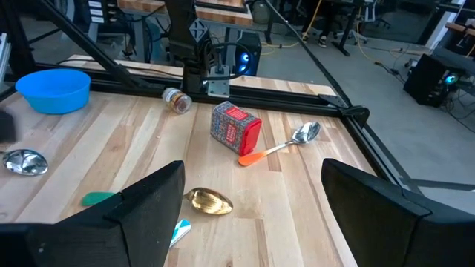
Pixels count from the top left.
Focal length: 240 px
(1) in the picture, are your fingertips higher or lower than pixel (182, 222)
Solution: higher
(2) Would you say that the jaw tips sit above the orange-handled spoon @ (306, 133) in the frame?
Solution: no
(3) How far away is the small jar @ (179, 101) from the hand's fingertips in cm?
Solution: 42.5cm
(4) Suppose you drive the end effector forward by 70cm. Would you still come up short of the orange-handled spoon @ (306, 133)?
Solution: no
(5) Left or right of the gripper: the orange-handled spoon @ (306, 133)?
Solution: right
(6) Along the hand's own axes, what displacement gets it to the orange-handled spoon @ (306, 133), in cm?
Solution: right: 12.8cm / down: 11.7cm / forward: 35.8cm
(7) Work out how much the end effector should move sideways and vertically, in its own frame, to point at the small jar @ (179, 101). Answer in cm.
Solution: left: 13.1cm / down: 6.0cm
